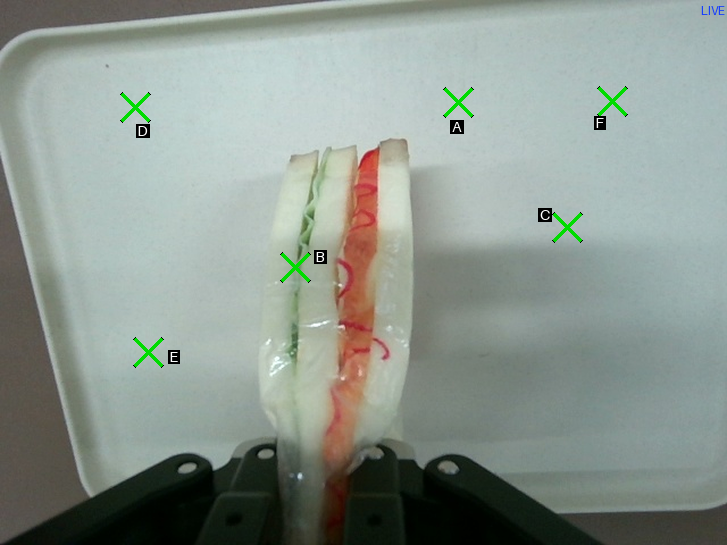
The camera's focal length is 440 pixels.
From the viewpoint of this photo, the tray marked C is 22 cm away.
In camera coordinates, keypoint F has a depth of 21 cm.
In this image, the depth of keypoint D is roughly 22 cm.
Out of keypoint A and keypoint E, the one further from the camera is keypoint E.
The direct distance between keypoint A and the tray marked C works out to 8 cm.
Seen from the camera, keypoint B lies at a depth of 14 cm.
